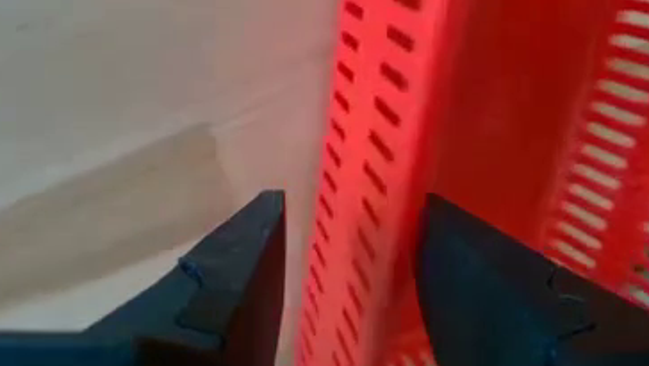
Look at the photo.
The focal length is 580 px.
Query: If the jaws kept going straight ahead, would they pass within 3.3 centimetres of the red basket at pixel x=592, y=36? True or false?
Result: false
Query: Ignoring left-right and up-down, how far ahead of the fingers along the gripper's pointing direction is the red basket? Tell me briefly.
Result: The red basket: 7.7 centimetres.
